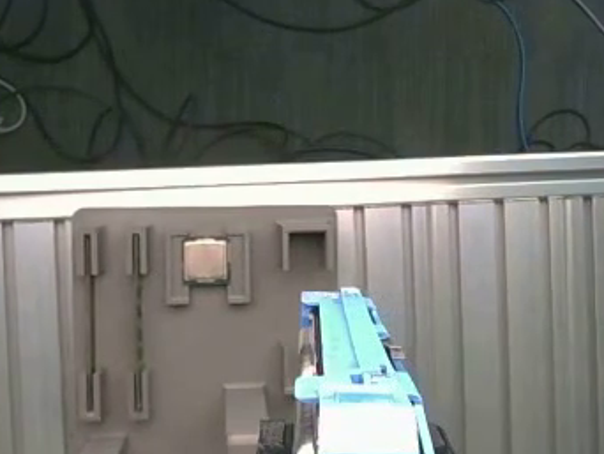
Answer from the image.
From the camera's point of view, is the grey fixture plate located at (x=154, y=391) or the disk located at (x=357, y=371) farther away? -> The grey fixture plate
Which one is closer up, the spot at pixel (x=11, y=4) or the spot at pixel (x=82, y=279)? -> The spot at pixel (x=82, y=279)
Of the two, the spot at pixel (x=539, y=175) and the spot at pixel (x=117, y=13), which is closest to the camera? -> The spot at pixel (x=539, y=175)
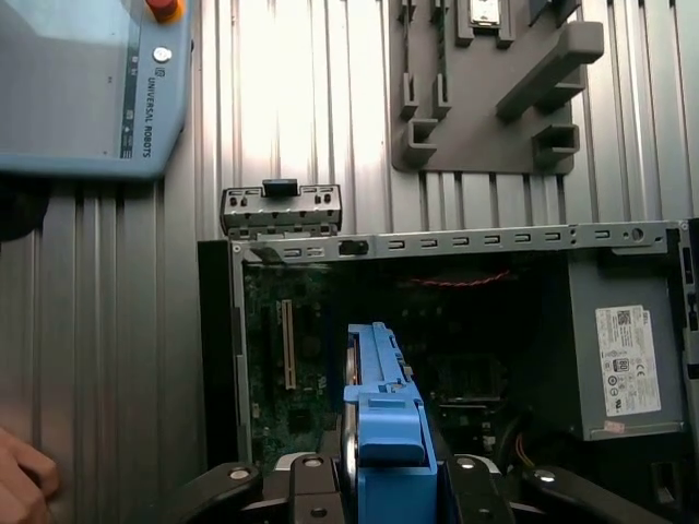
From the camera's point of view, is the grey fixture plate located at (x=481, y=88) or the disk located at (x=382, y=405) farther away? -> The grey fixture plate
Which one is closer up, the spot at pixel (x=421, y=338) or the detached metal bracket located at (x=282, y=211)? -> The detached metal bracket located at (x=282, y=211)
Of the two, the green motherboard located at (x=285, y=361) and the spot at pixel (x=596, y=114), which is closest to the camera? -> The green motherboard located at (x=285, y=361)
